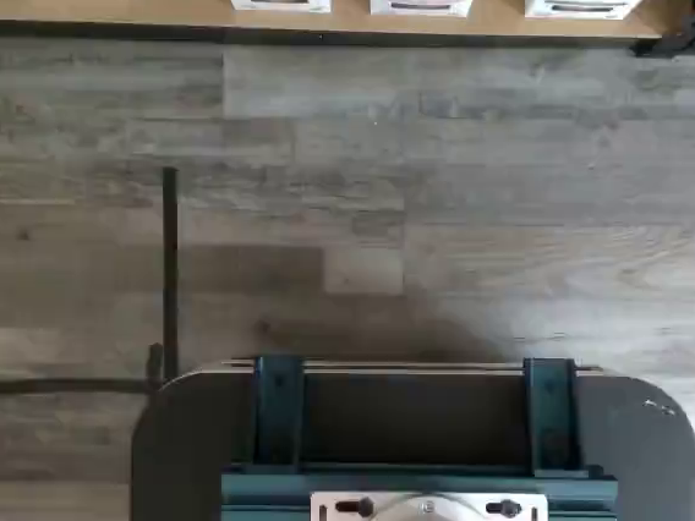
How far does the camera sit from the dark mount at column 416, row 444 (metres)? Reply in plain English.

The dark mount at column 416, row 444 lies at roughly 0.650 m from the camera.

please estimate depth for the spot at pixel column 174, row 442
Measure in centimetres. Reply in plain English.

Measured from the camera, the spot at pixel column 174, row 442 is 64.7 cm away.

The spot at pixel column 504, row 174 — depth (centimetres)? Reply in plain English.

The spot at pixel column 504, row 174 has a depth from the camera of 99.6 cm.

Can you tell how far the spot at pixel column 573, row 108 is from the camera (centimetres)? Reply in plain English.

Looking through the camera, the spot at pixel column 573, row 108 is about 99.4 cm away.

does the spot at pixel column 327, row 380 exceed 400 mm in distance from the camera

Yes

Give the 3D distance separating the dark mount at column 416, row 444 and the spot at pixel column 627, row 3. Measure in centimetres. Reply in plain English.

Going straight from the dark mount at column 416, row 444 to the spot at pixel column 627, row 3 covers 56.4 cm.

